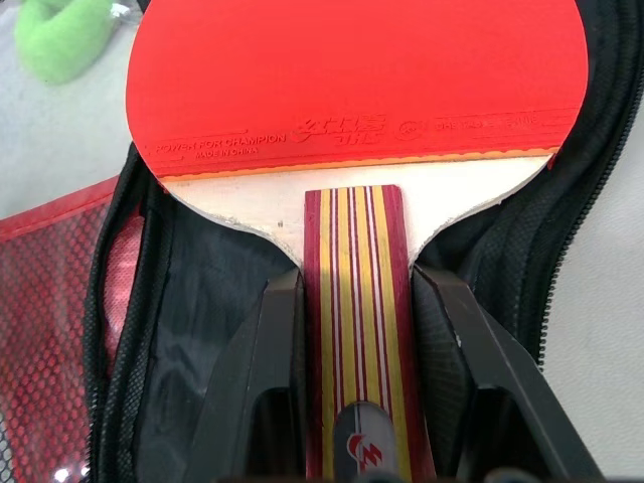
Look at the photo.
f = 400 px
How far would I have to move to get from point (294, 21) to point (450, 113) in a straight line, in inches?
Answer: Approx. 2.3in.
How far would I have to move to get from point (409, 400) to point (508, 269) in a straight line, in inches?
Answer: Approx. 2.2in.
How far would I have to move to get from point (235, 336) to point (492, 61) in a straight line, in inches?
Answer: Approx. 4.0in.
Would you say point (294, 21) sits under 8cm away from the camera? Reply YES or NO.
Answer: NO.
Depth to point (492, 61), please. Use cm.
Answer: Approx. 11.2cm.
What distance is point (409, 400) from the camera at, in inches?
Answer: Approx. 3.1in.
